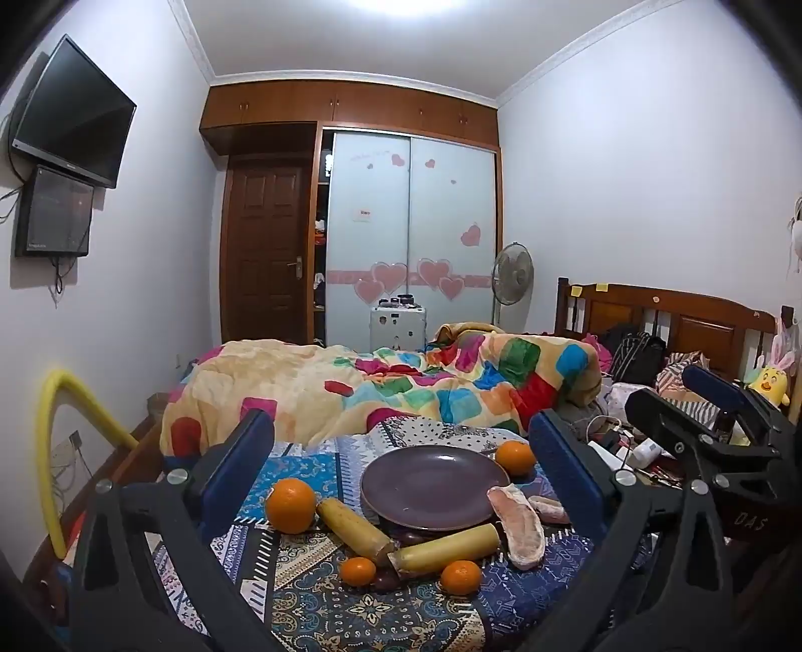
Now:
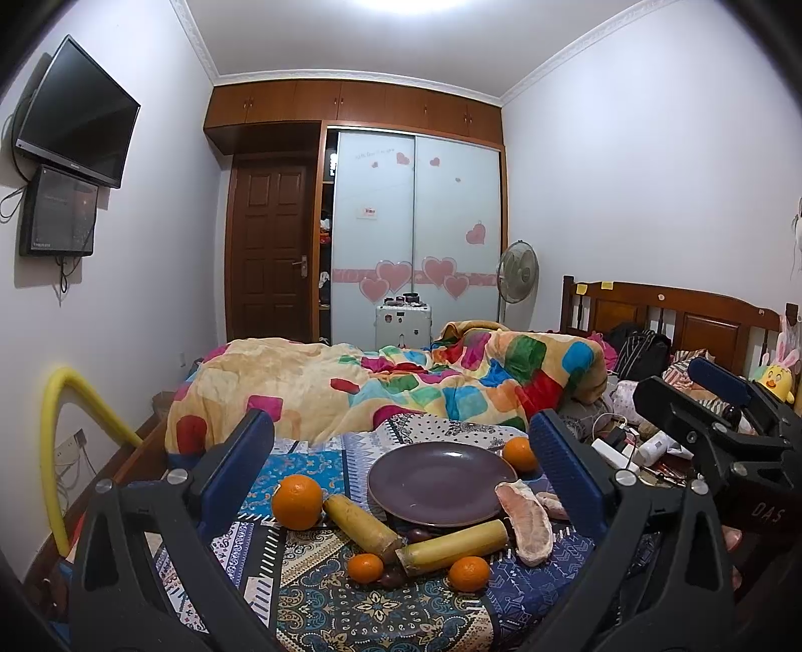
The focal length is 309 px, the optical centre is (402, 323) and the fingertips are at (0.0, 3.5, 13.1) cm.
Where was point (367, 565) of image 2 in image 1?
[359, 568]
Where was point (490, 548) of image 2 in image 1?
[482, 552]
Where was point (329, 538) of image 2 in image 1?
[322, 541]
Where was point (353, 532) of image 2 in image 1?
[346, 536]
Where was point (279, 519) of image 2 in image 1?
[273, 523]
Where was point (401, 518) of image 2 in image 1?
[393, 521]
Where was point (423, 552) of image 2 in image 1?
[416, 556]
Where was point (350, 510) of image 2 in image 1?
[342, 514]
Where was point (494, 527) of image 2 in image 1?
[487, 531]
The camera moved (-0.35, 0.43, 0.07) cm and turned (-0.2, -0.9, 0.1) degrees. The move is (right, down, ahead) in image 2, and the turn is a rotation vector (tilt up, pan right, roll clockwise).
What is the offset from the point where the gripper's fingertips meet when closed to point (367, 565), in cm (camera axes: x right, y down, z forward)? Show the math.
Same point in image 1: (359, 568)
Lens distortion: too large to triangulate
Depth ≈ 21.2 cm
Right of the camera ≈ -3.1 cm
Down from the camera ≈ 21.6 cm
Offset = (right, down, depth) - fingertips = (-3.1, 21.6, 21.2) - (0.0, 3.5, 13.1) = (-3.1, 18.1, 8.1) cm
Between the fingers? no
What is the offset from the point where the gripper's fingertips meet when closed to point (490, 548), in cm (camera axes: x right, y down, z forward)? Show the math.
Same point in image 1: (482, 552)
Lens distortion: too large to triangulate
Depth ≈ 23.3 cm
Right of the camera ≈ 8.6 cm
Down from the camera ≈ 22.0 cm
Offset = (right, down, depth) - fingertips = (8.6, 22.0, 23.3) - (0.0, 3.5, 13.1) = (8.6, 18.5, 10.2) cm
Between the fingers? no
